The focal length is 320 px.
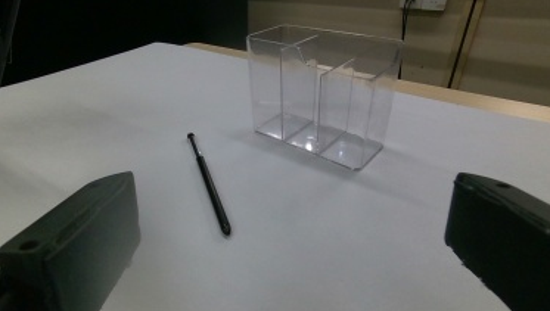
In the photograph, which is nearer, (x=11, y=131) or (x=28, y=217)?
(x=28, y=217)

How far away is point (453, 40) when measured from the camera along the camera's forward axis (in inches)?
52.55

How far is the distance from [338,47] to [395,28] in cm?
128.8

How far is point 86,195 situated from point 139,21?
1.067m

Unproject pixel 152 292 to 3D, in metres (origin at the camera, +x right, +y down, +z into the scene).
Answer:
(-0.074, 0.083, 0.189)

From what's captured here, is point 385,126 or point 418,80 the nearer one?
point 385,126

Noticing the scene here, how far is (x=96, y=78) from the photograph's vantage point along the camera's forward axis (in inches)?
19.97

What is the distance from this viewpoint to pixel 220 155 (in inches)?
12.31

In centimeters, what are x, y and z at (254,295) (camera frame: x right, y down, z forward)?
(-1.2, 8.3, 18.6)

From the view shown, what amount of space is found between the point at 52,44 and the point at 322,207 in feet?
2.800

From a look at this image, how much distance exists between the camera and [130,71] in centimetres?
52.9

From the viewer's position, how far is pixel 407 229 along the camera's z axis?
228mm

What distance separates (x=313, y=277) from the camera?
0.196m

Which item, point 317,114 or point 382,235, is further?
point 317,114

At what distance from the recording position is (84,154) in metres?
0.319

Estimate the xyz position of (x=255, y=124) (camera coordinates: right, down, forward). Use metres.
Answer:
(-0.021, -0.033, 0.342)

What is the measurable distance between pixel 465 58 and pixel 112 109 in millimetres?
1399

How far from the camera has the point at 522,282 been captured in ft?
0.218

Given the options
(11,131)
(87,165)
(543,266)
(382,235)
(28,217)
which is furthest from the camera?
(11,131)

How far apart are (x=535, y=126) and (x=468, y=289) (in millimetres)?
251

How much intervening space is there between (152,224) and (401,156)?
0.226m

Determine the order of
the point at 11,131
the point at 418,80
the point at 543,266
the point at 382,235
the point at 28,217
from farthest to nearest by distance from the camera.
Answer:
the point at 418,80
the point at 11,131
the point at 28,217
the point at 382,235
the point at 543,266

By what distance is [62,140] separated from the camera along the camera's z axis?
0.343 m
